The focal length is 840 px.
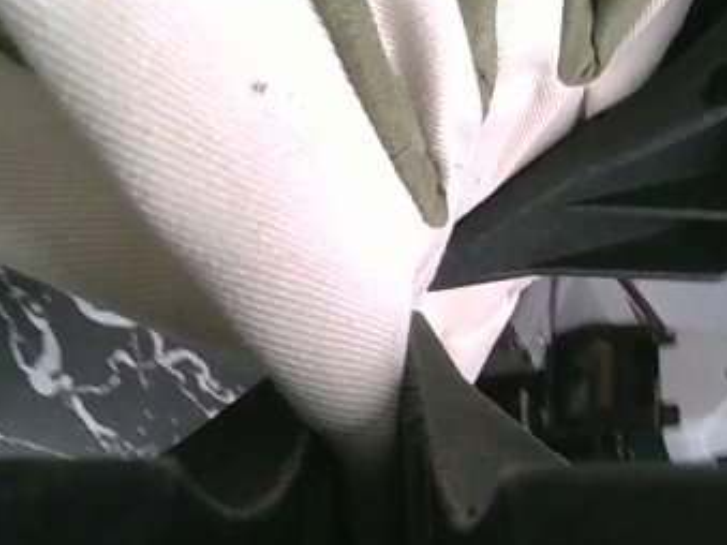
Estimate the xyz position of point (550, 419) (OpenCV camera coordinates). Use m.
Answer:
(0.108, 0.084, 0.489)

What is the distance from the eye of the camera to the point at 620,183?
18.5cm

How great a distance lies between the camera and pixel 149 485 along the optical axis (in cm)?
3.4

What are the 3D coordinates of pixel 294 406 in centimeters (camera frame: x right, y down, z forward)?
(-0.8, 1.5, 9.4)

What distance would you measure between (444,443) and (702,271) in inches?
5.39

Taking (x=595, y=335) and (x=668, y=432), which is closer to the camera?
(x=668, y=432)

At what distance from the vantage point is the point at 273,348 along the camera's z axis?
0.093 metres

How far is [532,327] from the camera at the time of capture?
25.07 inches

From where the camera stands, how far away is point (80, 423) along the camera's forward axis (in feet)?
1.206

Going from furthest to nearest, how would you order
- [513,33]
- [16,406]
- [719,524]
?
1. [16,406]
2. [513,33]
3. [719,524]

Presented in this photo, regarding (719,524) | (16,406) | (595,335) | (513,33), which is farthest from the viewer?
(595,335)

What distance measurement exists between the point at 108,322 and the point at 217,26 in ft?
1.080

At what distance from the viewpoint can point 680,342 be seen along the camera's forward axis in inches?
18.62

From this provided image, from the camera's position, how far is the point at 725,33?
0.155 metres

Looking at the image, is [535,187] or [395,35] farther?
[535,187]

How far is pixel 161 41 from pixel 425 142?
0.146 ft

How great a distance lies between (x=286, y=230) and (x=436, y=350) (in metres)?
0.039

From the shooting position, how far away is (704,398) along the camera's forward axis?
17.66 inches

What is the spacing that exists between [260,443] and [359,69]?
0.043 m

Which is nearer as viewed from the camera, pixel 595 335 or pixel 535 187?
pixel 535 187

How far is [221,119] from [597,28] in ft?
0.313

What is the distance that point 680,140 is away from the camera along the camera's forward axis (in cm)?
17.3

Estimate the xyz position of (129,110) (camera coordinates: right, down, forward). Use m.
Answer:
(-0.021, -0.015, 0.076)
